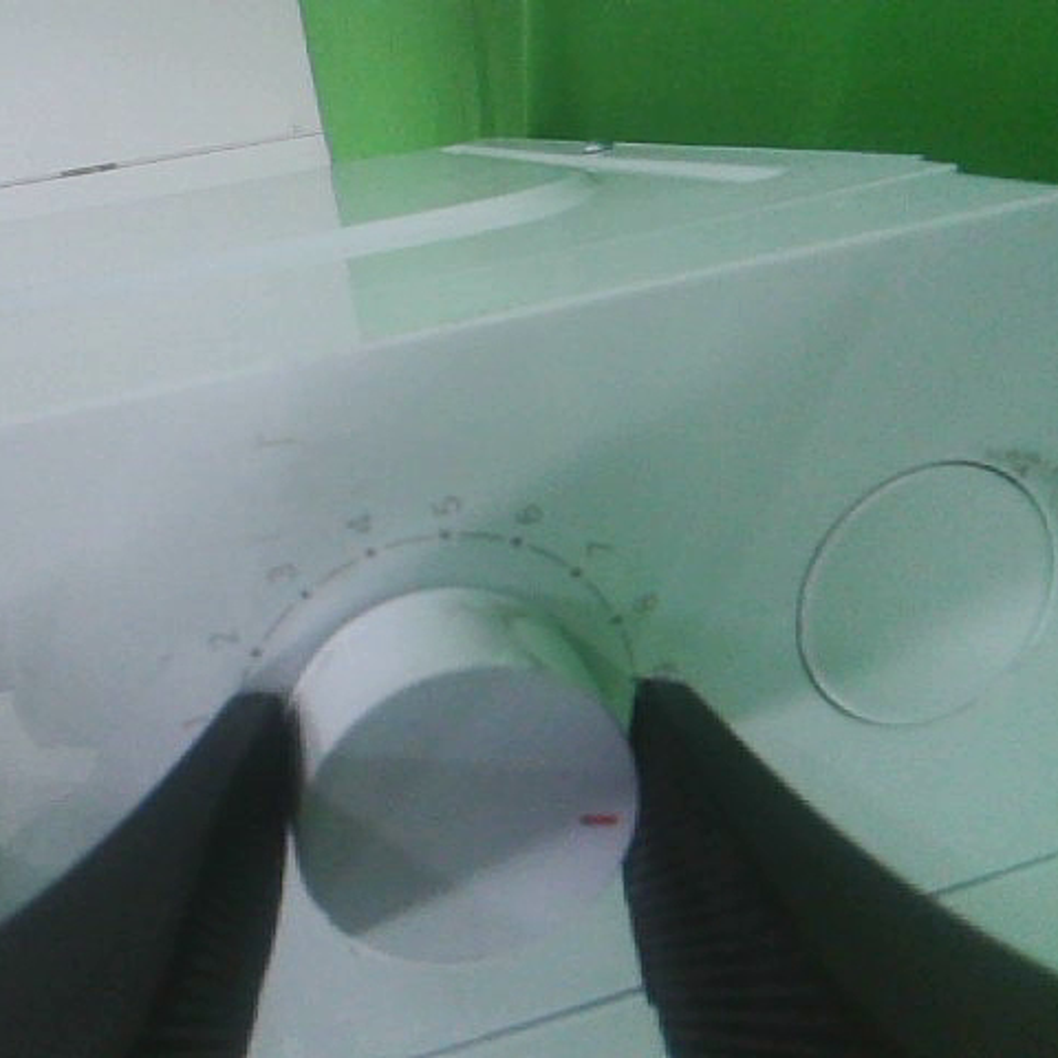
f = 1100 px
Looking through the camera, the round flat button at 924,594 is about 13.1 centimetres away.
The true width of the round flat button at 924,594 is 3.3 centimetres.
